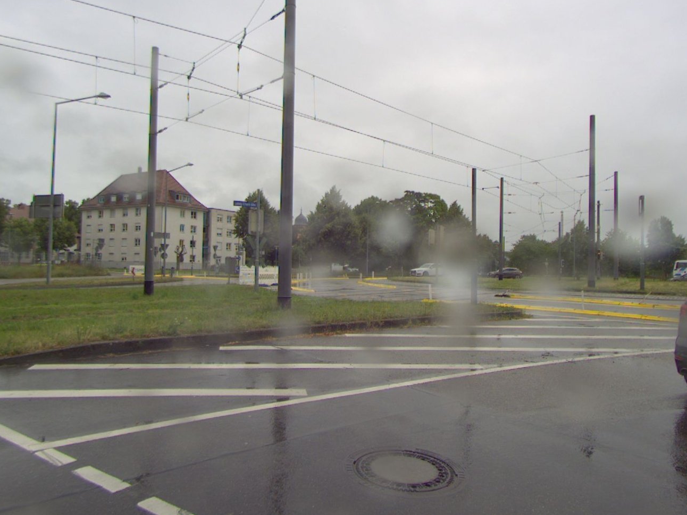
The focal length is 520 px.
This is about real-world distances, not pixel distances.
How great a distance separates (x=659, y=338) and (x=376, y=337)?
510 cm

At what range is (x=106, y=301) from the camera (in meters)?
14.6

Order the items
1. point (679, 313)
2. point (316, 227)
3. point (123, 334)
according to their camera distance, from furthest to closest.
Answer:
point (316, 227) > point (123, 334) > point (679, 313)

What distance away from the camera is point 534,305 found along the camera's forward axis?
15.3 meters

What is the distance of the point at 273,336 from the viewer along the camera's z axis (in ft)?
27.1

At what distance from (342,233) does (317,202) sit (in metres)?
5.70

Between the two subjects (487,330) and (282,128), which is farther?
(282,128)

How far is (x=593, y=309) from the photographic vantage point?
46.6 ft

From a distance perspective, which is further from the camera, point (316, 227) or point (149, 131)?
point (316, 227)

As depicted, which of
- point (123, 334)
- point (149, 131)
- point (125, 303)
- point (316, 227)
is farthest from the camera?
point (316, 227)

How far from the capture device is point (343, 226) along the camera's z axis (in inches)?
2811

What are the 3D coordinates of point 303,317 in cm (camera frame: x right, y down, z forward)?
(-74, 104, 951)

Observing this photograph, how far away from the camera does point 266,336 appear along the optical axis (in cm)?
847

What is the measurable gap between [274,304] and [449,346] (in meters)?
5.28

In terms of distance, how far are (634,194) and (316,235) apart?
2010 inches

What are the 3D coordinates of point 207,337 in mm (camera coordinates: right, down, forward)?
(-2099, 1185, 8009)

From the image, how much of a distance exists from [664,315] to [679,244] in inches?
3263

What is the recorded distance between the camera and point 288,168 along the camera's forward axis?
41.3ft

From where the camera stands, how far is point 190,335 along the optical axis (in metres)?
7.81

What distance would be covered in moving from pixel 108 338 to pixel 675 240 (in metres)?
86.4

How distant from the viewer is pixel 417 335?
9.07 meters

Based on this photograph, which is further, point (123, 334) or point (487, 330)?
point (487, 330)

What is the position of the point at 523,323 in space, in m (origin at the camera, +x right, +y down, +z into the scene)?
(3.76, 1.32, 11.17)
